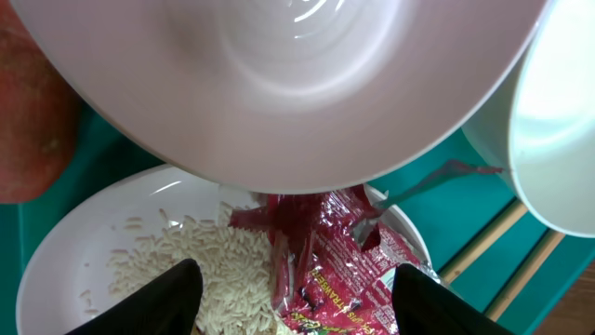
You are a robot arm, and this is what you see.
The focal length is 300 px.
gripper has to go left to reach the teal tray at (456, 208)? Nope.
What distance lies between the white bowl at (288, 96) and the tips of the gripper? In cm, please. 6.5 cm.
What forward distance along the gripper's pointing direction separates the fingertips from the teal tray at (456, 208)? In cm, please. 6.1 cm.
